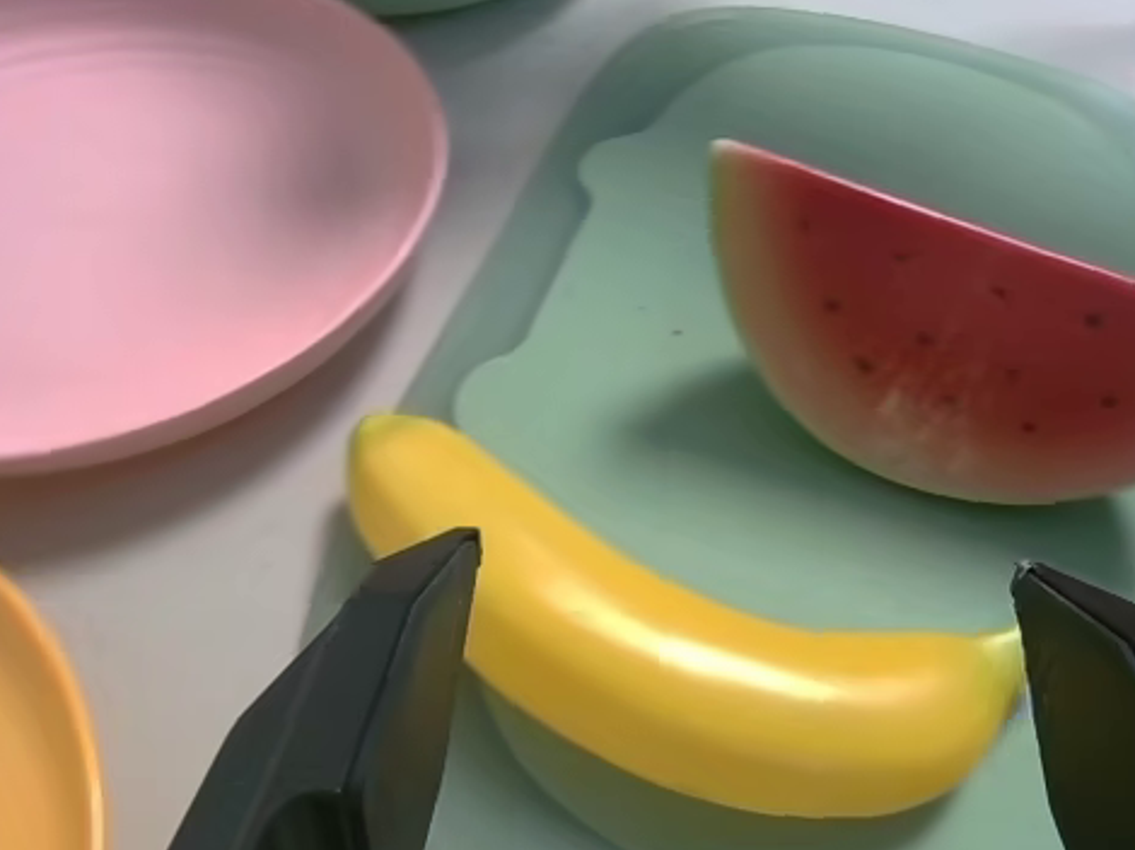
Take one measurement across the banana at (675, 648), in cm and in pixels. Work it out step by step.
Real span ≈ 12.9 cm
Edge pixels: (360, 535), (980, 759)
Apparent span = sqrt((980 - 360)^2 + (759 - 535)^2) = 659 px
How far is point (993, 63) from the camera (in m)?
0.350
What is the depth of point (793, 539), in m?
0.227
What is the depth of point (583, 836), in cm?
18.6
